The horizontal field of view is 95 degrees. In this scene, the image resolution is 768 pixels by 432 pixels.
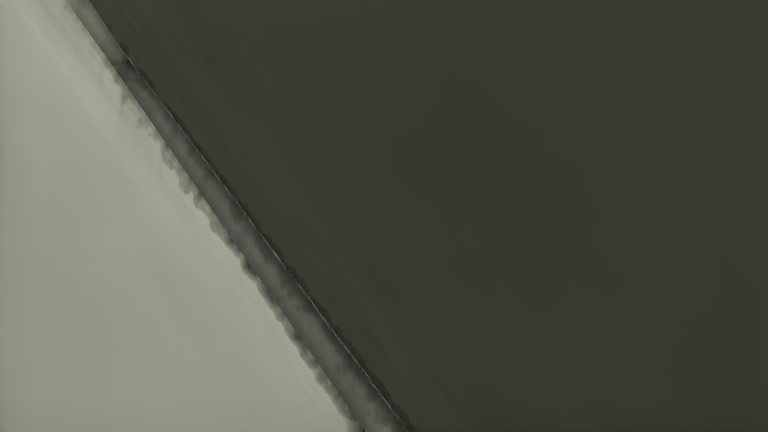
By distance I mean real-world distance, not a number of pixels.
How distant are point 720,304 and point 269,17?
222 mm

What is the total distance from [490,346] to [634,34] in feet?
0.583

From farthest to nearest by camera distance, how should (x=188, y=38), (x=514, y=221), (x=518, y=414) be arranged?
1. (x=188, y=38)
2. (x=518, y=414)
3. (x=514, y=221)

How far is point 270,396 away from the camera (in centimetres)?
12.6

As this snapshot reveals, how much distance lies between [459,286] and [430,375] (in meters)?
0.227

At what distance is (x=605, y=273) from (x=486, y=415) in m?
0.239

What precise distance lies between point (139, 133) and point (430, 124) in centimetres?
39.8

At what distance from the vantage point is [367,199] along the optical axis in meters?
0.231

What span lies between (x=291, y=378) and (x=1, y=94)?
194mm

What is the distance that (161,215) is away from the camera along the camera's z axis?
0.164m

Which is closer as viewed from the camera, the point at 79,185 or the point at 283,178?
the point at 79,185

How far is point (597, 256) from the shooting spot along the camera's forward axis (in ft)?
0.343

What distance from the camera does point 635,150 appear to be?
79 mm

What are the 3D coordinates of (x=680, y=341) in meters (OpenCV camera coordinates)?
(0.082, 0.035, 0.098)

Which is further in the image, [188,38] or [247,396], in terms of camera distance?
[188,38]

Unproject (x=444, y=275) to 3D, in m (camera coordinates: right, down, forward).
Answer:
(0.034, 0.034, 0.201)

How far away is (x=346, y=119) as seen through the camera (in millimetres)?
189

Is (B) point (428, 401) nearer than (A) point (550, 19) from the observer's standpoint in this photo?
No

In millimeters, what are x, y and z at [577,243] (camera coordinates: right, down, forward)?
(59, 8, 108)

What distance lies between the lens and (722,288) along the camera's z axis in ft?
0.265

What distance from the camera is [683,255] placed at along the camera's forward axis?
84mm

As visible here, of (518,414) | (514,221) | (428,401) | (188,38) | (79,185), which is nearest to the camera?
(79,185)

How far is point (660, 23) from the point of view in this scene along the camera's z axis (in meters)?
0.063
